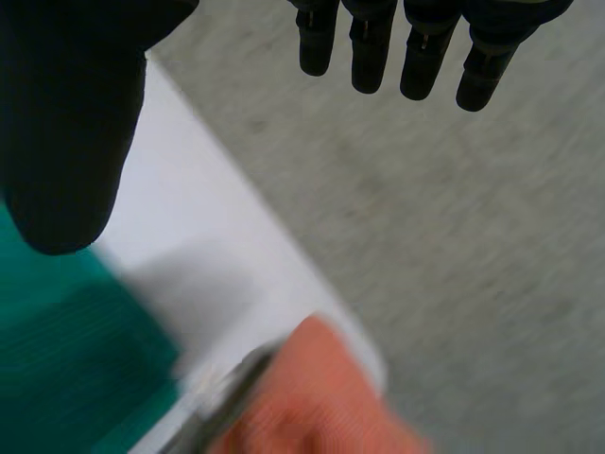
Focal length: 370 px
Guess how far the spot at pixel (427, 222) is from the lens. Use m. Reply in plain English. The estimated depth of the spot at pixel (427, 222) from the camera is 0.558 meters.
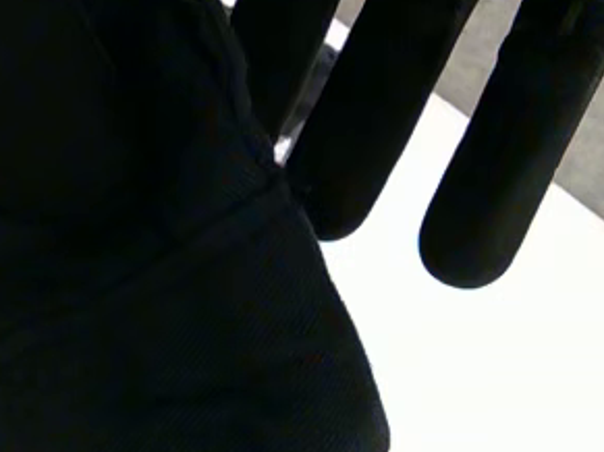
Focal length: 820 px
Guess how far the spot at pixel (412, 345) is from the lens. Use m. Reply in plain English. The estimated depth of the spot at pixel (412, 345) from the camera is 0.284 meters.
